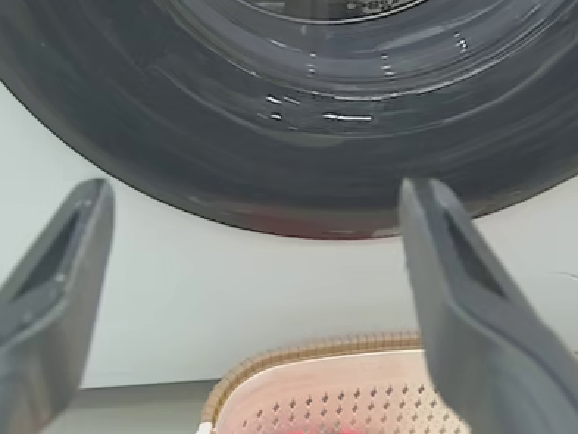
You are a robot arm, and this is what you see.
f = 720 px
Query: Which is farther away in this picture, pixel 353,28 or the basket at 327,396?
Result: basket at 327,396
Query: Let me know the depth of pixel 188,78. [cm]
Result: 43.3
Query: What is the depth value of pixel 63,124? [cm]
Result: 42.5
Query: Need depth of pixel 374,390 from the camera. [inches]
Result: 21.8
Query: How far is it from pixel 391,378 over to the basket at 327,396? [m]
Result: 0.050
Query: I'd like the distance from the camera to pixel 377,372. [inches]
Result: 21.3
